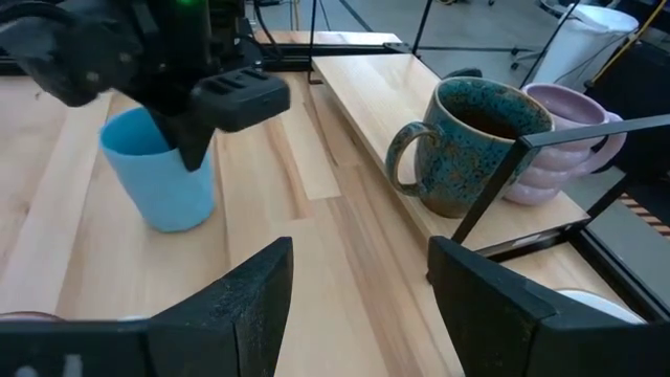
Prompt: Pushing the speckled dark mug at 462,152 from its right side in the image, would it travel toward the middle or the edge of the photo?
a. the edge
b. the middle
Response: b

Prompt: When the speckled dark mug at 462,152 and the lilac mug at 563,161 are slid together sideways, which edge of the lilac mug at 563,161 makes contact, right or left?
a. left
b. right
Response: a

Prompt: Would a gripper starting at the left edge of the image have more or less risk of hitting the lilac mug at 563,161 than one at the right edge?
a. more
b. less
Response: b

